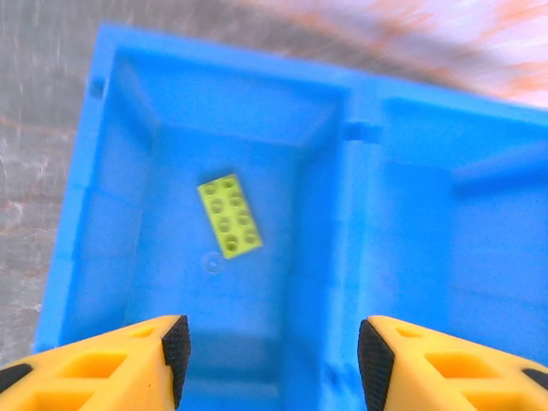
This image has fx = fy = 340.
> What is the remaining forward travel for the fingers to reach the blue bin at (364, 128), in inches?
roughly 5.1 in
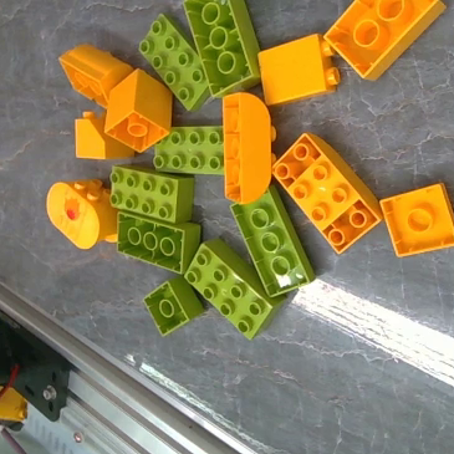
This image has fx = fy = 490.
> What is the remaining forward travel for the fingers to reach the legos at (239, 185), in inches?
roughly 7.5 in
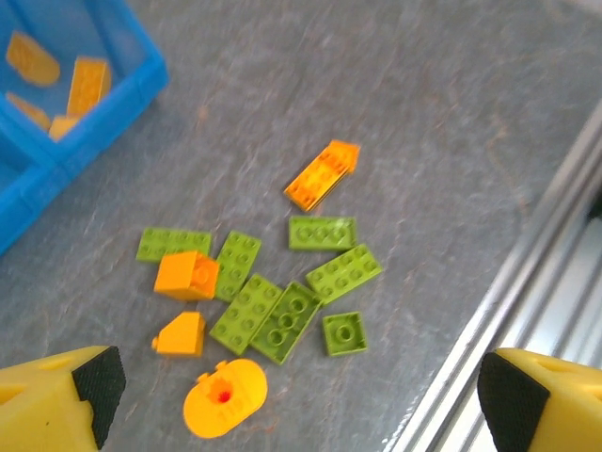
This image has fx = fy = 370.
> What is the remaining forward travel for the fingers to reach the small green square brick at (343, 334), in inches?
roughly 7.0 in
